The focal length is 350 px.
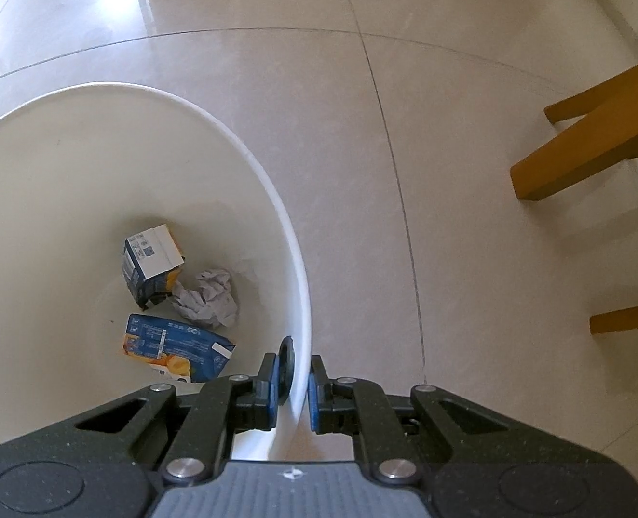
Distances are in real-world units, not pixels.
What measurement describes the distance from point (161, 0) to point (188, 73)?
18.6cm

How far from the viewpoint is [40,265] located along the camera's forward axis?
19.1cm

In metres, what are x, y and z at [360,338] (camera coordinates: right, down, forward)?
(0.046, 0.086, 0.396)

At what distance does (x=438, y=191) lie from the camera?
45.6 centimetres

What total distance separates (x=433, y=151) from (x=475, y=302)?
0.207 metres

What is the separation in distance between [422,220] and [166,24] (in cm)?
46.0

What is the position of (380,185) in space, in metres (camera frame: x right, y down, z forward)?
(0.075, -0.089, 0.438)

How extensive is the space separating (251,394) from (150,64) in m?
0.483

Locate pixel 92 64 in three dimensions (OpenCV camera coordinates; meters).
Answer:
(-0.310, -0.282, 0.392)

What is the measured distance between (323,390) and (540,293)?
1.619 feet

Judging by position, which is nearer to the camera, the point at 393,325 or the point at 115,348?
the point at 115,348

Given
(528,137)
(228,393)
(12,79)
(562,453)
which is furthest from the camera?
(528,137)

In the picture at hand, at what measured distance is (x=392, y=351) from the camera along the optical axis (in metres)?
0.401

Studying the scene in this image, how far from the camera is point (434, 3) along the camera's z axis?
1.824 feet

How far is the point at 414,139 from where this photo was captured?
46.5 centimetres

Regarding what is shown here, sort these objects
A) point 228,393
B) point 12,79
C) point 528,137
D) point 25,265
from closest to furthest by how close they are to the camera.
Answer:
point 228,393 < point 25,265 < point 12,79 < point 528,137

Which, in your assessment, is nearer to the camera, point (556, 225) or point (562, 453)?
point (562, 453)

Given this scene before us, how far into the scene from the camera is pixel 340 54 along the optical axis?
0.471 metres

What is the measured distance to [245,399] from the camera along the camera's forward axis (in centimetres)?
9.0

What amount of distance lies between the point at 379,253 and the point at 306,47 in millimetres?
308

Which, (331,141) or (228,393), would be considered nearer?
(228,393)

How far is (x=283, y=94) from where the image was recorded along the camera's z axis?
43.7cm

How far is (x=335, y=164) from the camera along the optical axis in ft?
1.414
